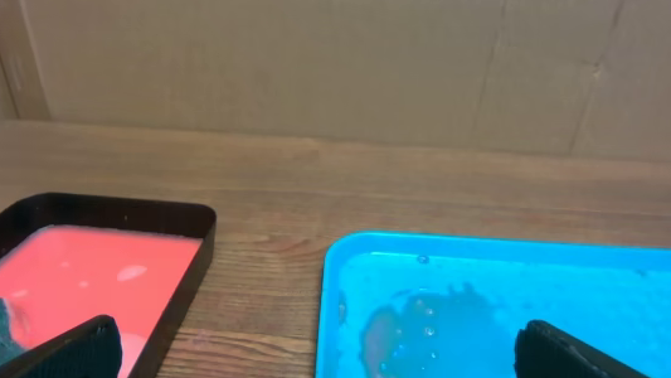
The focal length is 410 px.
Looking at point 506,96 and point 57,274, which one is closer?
point 57,274

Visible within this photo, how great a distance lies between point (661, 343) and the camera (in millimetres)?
312

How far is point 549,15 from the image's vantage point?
530 millimetres

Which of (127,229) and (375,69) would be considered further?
(375,69)

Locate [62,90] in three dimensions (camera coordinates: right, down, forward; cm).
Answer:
(-42.6, -15.4, 61.9)

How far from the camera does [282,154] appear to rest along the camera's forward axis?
56.6cm

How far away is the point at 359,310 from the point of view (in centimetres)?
32.1

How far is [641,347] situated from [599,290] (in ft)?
0.192

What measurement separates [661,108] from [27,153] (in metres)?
0.865

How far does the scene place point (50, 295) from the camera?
0.307 meters

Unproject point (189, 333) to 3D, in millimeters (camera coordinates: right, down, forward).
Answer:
(-107, 106, 295)

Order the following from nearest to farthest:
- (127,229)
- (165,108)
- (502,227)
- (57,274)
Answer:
(57,274), (127,229), (502,227), (165,108)

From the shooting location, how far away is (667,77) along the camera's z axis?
55.7 cm

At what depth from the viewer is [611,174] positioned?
22.18 inches

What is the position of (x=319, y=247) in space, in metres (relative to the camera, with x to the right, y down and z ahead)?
(-0.016, 0.056, 0.392)

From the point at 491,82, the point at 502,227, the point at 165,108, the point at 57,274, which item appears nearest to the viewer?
the point at 57,274

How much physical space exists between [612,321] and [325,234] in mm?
251

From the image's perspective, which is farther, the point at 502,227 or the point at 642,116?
the point at 642,116

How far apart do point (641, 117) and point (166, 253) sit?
0.640 m

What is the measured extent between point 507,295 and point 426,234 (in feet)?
0.285

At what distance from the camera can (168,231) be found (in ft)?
1.233

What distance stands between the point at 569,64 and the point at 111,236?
0.593 m

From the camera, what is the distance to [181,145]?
572 millimetres
